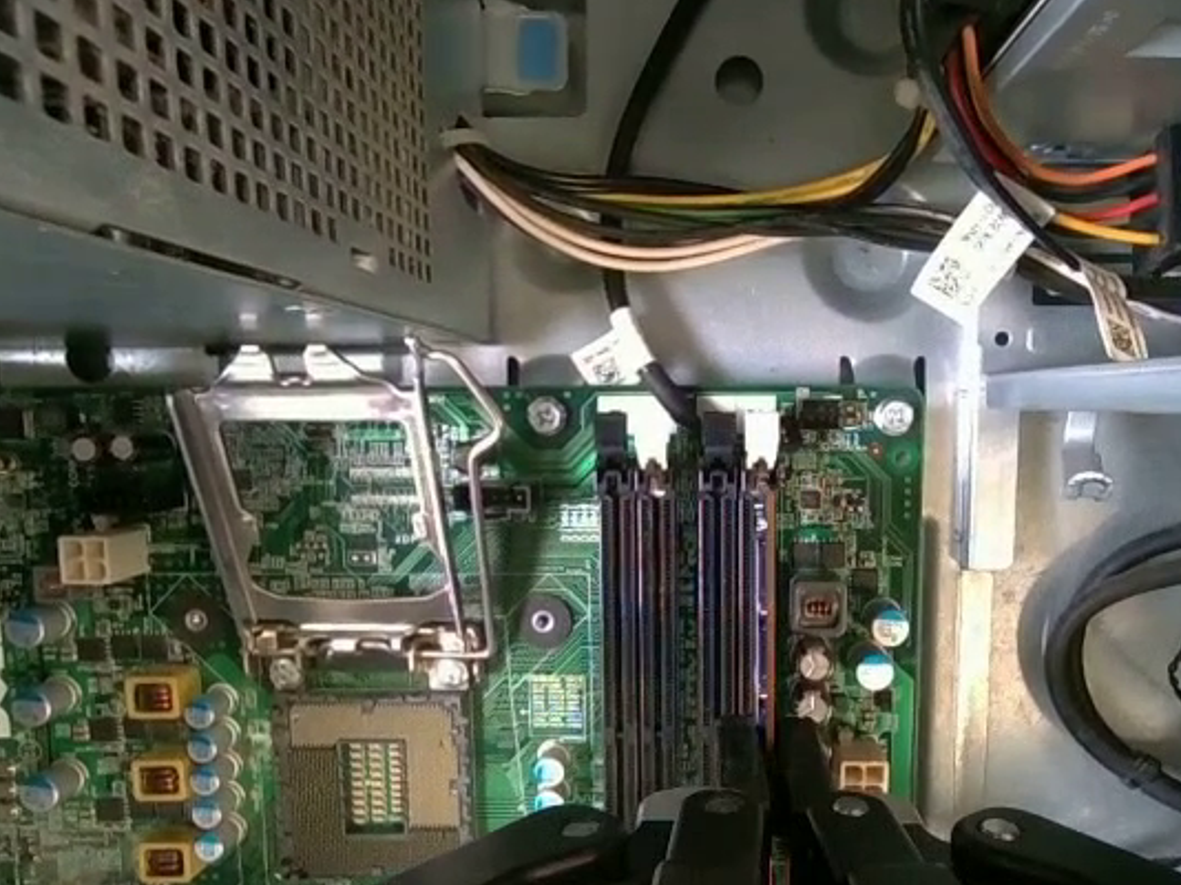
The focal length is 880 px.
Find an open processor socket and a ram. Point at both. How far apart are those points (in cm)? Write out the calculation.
Open processor socket: at (363, 786), depth ≈ 19.0 cm
Ram: at (766, 631), depth ≈ 17.4 cm
Offset in the image plane ≈ 9.4 cm
Depth offset = 19.0 - 17.4 = 1.6 cm
Total distance = sqrt(offset in the image plane^2 + depth offset^2) = sqrt(9.4^2 + 1.6^2) = 9.5 cm
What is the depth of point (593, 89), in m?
0.182
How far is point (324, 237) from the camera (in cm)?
10.6
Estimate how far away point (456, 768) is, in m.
0.189
